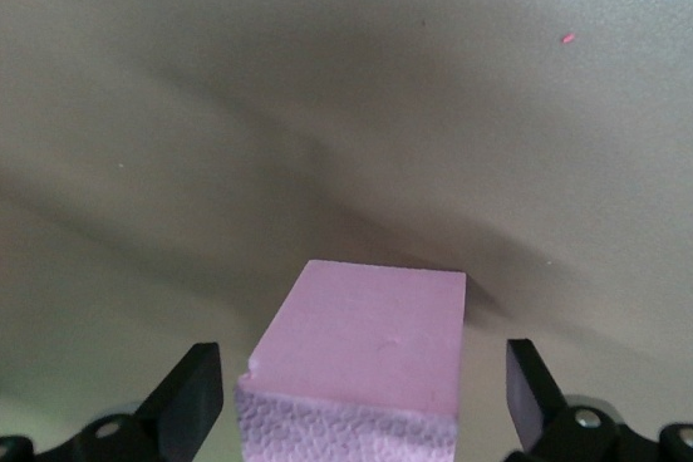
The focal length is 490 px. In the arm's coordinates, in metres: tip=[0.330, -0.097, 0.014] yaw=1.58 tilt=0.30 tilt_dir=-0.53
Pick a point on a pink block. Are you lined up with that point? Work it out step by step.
Pink block: at (348, 387)
Spot straight below the gripper: (365, 347)
Offset right in the picture ≈ 0.004 m
Offset up in the picture ≈ 0.020 m (measured parallel to the ground, though from here the point appears below the landing spot)
Picture right, in the arm's axes = (cos(yaw), sin(yaw)) = (cos(1.58), sin(1.58)) = (-0.009, 1.000)
Picture up, in the arm's axes = (-sin(yaw), cos(yaw)) = (-1.000, -0.009)
Move = offset right × picture right + offset up × picture up = 0.004 × (-0.009, 1.000) + 0.020 × (-1.000, -0.009) = (-0.020, 0.004) m
Target = tip + move = (0.330, -0.097) + (-0.020, 0.004) = (0.310, -0.093) m
Distance to move = √((-0.020)² + 0.004²) = 0.02040 m
Lined up (within 0.02 m)? 0.02040 ≥ 0.02, so no
